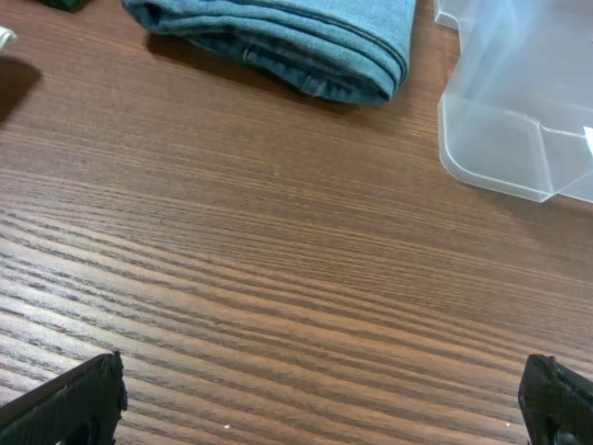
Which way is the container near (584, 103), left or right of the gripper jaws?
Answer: right
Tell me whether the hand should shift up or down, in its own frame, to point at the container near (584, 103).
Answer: up
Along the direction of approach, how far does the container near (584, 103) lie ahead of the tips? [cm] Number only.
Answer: 13.3
